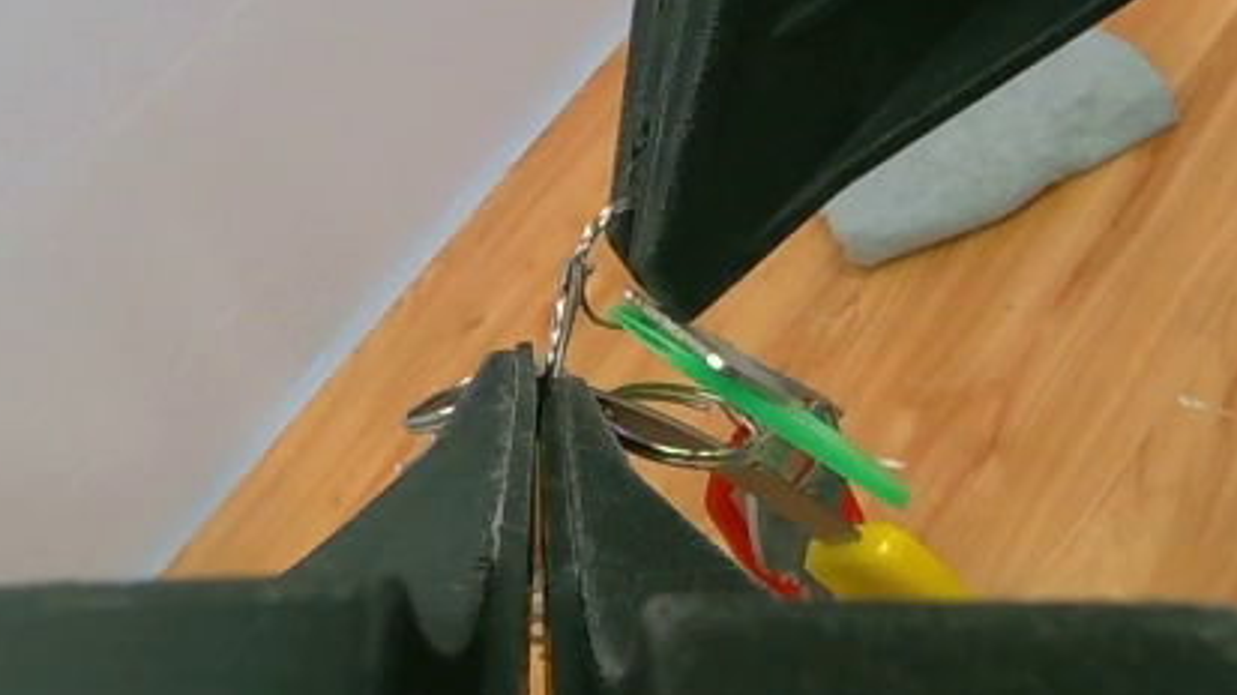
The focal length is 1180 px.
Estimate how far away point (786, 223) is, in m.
0.15
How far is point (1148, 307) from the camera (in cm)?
56.6
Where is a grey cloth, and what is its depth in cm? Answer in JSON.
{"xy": [1088, 100], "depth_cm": 63.8}
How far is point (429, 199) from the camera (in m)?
0.89
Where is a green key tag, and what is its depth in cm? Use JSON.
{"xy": [783, 414], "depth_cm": 15.3}
